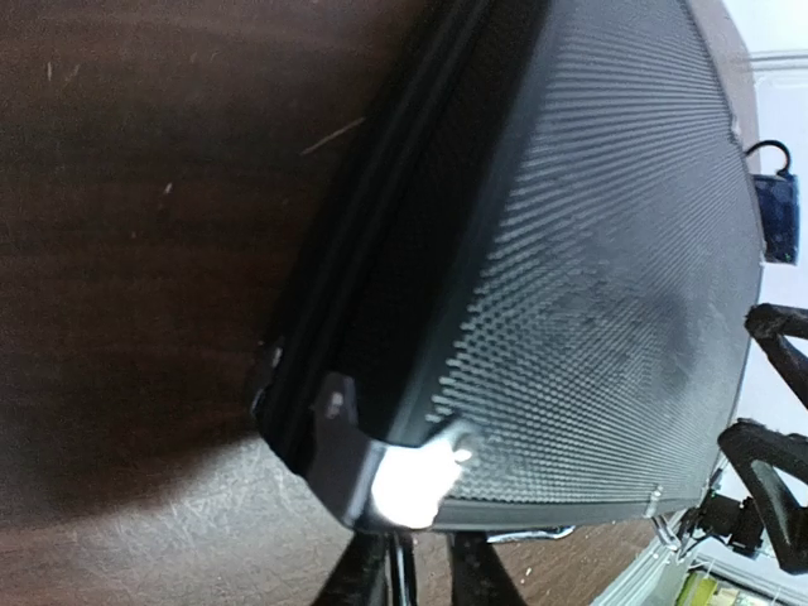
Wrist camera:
(1) Depth to the dark blue cup, please. [cm]
Solution: 27.4 centimeters.
(2) Give me the in-plane correction for aiming the gripper at the dark blue cup. [cm]
Solution: 32.3 centimeters right / 7.4 centimeters up.
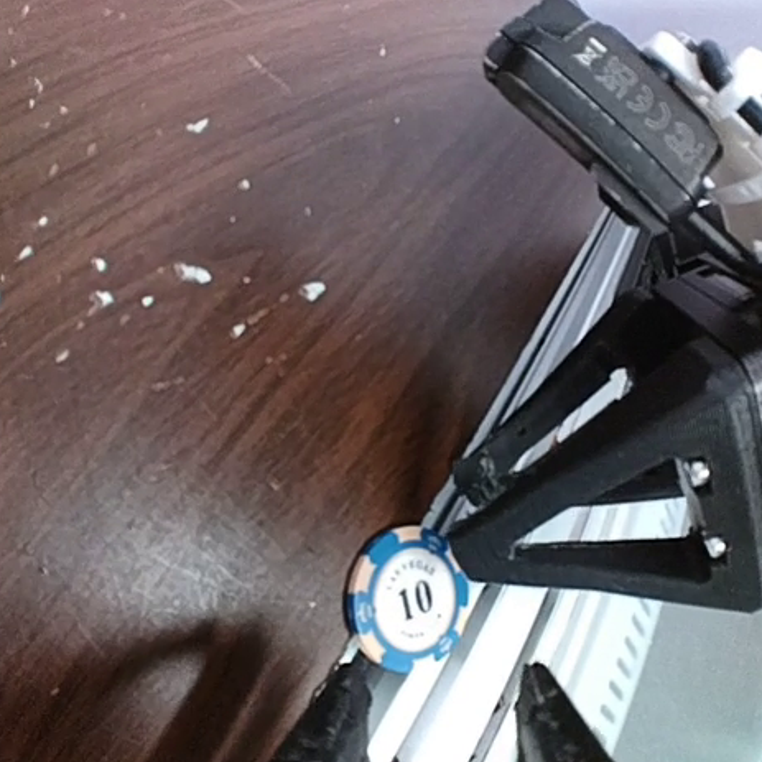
(3) Depth to the blue-white poker chip, please. [cm]
Solution: 13.9 centimeters.
